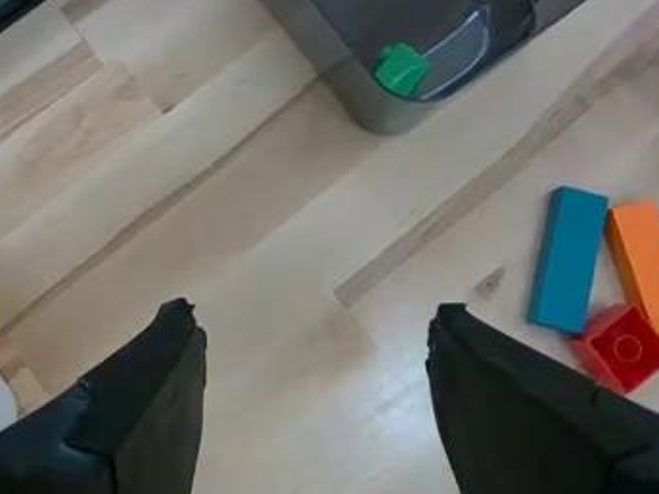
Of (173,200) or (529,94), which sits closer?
(173,200)

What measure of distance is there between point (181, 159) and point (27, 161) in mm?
84

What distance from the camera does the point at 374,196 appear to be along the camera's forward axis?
1.105 feet

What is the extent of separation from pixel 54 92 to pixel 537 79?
0.877 feet

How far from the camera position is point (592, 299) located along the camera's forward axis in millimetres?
340

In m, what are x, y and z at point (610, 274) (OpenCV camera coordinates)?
(0.146, 0.014, 0.343)

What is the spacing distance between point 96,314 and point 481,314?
0.661 ft

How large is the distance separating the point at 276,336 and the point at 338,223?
6.8 cm

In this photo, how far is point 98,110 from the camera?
328 millimetres

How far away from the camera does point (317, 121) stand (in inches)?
13.32

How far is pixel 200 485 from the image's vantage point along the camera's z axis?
0.312 meters

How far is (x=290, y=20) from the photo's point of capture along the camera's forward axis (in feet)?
1.035

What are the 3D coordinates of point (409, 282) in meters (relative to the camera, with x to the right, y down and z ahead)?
(0.040, 0.018, 0.333)

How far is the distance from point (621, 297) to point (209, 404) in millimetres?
221

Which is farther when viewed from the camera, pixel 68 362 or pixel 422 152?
pixel 422 152

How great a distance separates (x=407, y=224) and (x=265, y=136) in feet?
0.294

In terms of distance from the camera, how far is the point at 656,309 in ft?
1.078

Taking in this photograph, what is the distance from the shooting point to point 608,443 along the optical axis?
65 millimetres

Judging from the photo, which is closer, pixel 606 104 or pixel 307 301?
pixel 307 301

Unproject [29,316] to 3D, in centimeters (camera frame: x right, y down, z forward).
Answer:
(-15.8, 3.7, 31.3)

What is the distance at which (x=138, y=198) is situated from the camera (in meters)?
0.325
